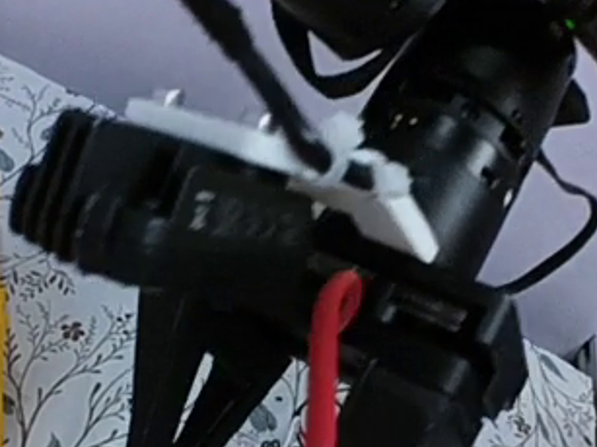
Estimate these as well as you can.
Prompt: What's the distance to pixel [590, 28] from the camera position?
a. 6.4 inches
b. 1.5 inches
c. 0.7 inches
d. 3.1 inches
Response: a. 6.4 inches

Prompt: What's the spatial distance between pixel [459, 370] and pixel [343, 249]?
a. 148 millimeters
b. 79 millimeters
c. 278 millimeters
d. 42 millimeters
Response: d. 42 millimeters

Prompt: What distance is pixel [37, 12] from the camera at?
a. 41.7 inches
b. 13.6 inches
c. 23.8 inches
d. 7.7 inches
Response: c. 23.8 inches

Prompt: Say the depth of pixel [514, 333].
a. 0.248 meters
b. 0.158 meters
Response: b. 0.158 meters

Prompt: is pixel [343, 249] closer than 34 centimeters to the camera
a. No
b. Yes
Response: b. Yes

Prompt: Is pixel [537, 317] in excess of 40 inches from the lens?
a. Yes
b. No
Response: b. No

